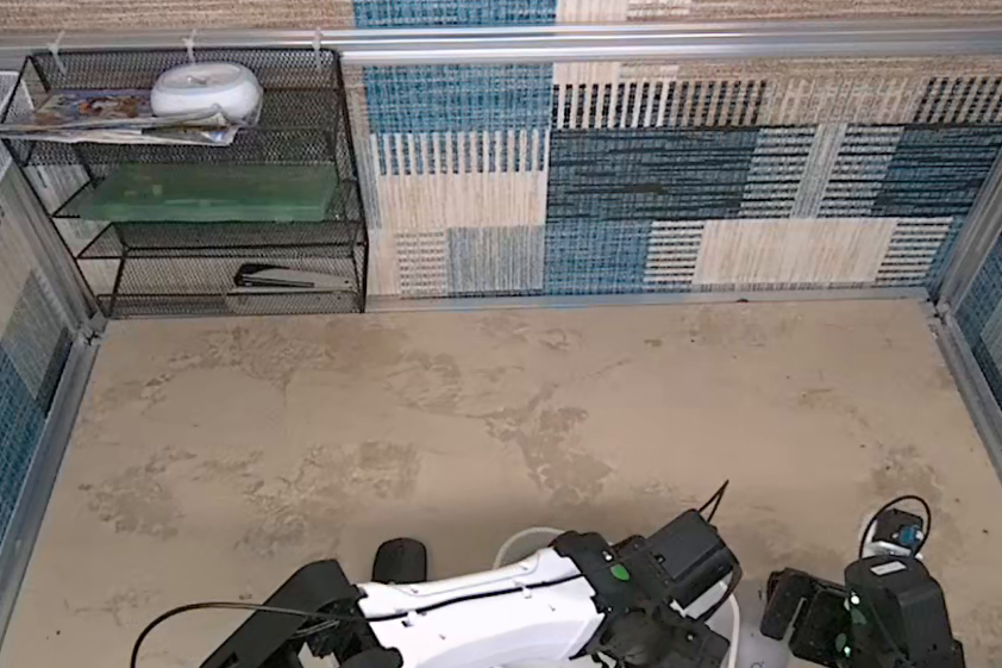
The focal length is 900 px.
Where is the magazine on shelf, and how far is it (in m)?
(110, 114), 0.935 m
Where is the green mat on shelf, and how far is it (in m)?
(151, 194), 0.998 m
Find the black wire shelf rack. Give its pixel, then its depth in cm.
(171, 185), 99.8 cm
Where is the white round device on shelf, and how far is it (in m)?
(229, 95), 0.899 m
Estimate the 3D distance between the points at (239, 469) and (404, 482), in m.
0.196
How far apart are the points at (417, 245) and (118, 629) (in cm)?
58.7
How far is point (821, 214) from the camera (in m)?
1.178
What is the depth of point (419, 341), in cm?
119.9
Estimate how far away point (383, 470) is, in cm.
106.2
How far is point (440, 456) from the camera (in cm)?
107.8
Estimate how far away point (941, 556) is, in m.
0.984
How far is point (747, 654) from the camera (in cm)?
88.7
